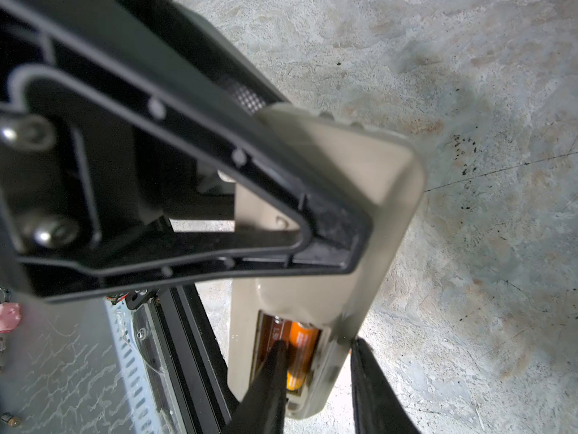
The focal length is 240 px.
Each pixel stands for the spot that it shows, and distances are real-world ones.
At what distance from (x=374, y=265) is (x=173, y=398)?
0.304m

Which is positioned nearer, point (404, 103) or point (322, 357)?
point (322, 357)

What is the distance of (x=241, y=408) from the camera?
0.064m

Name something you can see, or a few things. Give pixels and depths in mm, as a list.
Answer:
- battery [298, 349]: 89 mm

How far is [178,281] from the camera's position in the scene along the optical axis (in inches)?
2.54

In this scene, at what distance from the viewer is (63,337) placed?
397 millimetres

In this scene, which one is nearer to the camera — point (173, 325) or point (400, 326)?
point (400, 326)

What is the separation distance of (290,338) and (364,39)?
0.853 ft

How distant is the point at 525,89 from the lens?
15.9 centimetres

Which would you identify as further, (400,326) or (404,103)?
(404,103)

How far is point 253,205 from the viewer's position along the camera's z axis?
0.064 m

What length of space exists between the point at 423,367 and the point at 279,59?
31.4cm

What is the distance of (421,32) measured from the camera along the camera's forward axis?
0.204m

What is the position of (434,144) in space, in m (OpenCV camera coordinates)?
(0.119, -0.056, 0.185)

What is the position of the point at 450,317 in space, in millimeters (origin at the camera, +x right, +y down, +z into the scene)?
(116, 67, 164)

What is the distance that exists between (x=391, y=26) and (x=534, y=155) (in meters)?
0.163

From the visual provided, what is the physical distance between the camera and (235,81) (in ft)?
0.234

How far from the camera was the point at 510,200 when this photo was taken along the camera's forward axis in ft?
0.508
